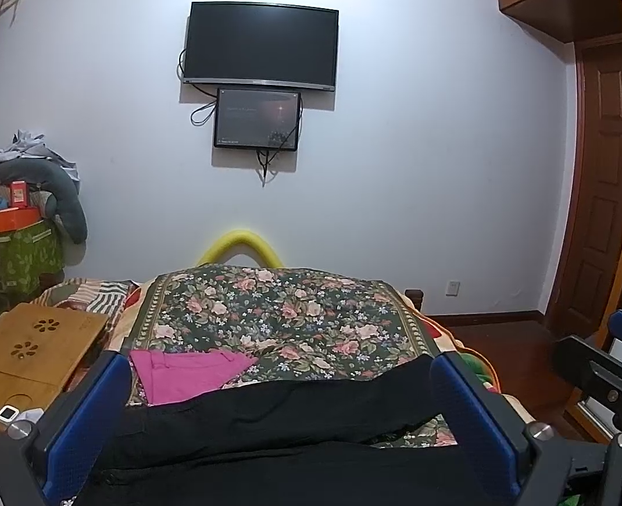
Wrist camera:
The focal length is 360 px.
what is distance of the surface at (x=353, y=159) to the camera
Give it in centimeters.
Roughly 178.0 centimeters from the viewpoint.
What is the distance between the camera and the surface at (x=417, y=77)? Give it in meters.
I'd estimate 1.704 meters.
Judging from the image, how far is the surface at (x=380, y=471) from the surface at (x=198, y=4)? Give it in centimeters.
Close to 187.0 centimeters.
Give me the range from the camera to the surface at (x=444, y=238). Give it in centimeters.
199.5 centimeters or so.
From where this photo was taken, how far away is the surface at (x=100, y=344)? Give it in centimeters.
Close to 83.6 centimeters.
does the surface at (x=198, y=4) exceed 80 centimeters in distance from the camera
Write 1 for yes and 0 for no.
1
